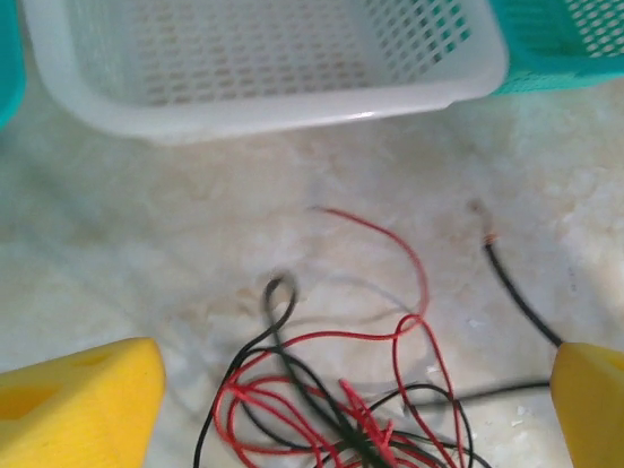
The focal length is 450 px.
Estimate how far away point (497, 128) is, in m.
0.420
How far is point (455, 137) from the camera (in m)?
0.396
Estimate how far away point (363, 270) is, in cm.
32.3
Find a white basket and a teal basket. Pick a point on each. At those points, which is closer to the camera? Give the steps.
White basket: pixel (174, 33), depth ≈ 31.7 cm
Teal basket: pixel (594, 8), depth ≈ 48.0 cm
Comparison: 31.7 < 48.0
Closer to the camera: white basket
